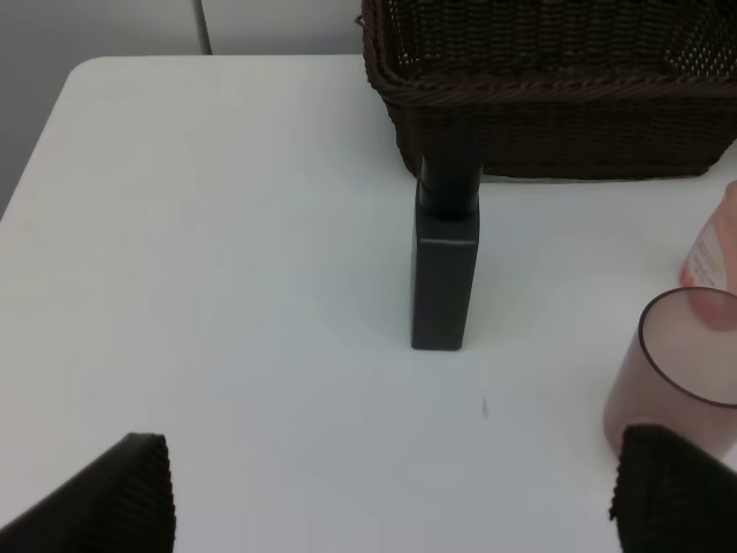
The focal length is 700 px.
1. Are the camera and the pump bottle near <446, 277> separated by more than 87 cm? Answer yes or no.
No.
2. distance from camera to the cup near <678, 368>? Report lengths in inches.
14.7 in.
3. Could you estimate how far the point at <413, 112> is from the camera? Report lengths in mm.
475 mm.
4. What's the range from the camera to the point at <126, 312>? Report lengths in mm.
473 mm.
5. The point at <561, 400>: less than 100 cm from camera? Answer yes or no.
Yes.
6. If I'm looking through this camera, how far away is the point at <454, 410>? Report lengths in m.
0.420 m.
